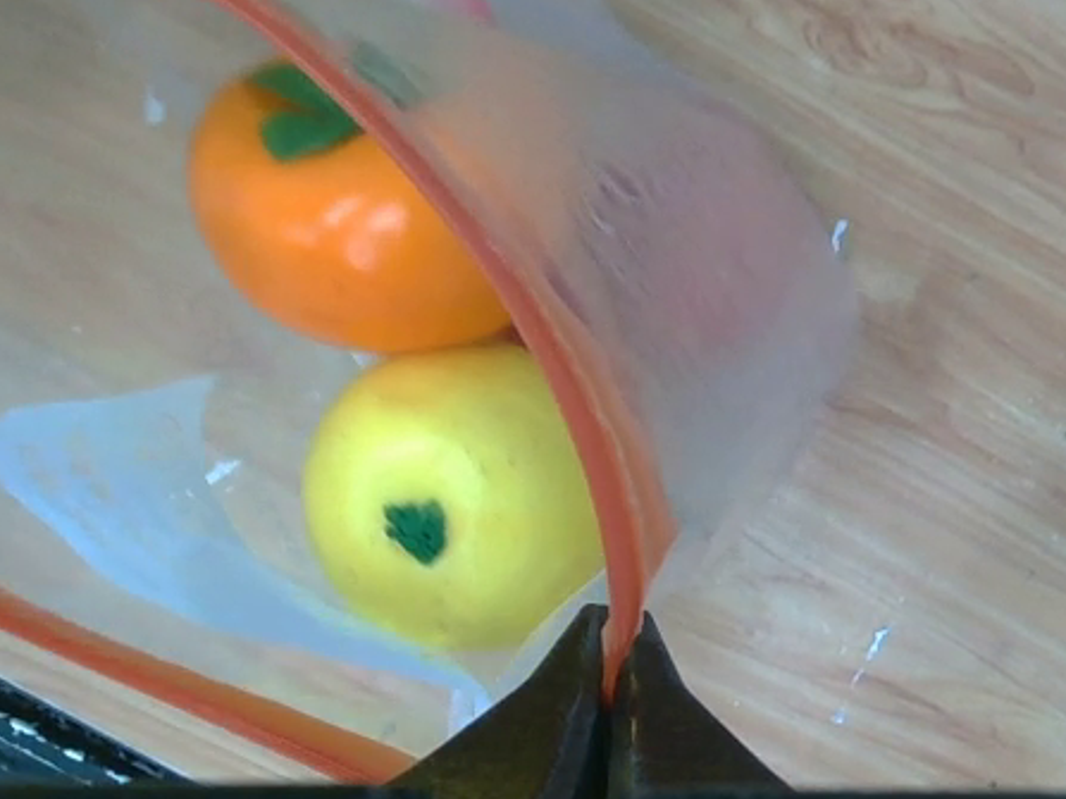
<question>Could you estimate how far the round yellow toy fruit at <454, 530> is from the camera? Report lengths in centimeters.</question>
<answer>I'd estimate 20.6 centimeters.</answer>
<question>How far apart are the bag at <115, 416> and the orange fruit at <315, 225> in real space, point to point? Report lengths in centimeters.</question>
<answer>21.2 centimeters or so.</answer>
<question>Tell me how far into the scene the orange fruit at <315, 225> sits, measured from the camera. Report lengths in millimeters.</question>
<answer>186 millimeters.</answer>
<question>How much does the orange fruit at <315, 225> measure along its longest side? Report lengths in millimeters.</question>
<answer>Maybe 66 millimeters.</answer>
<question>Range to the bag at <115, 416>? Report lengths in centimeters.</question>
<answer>It's about 34.8 centimeters away.</answer>
